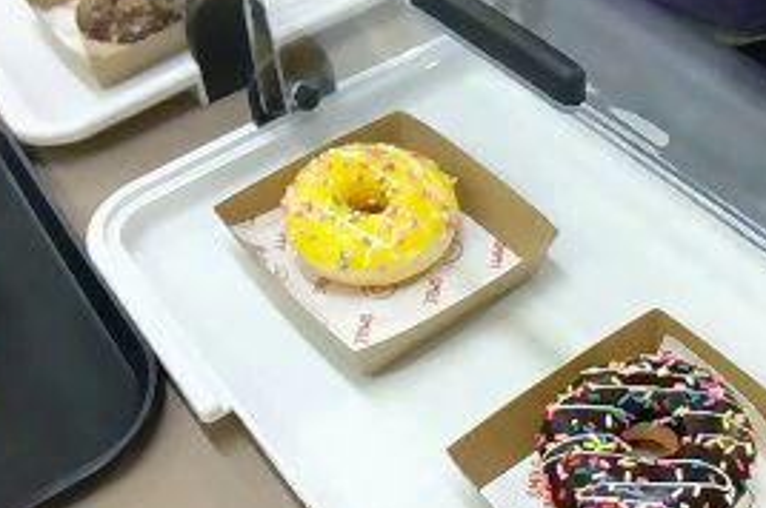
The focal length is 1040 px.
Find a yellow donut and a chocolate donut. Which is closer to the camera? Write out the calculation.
Yellow donut: pixel (370, 212), depth ≈ 53.4 cm
Chocolate donut: pixel (641, 449), depth ≈ 41.0 cm
Comparison: 41.0 < 53.4
Closer to the camera: chocolate donut
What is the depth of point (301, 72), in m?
0.583
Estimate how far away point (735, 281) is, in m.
0.507
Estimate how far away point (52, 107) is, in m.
0.658
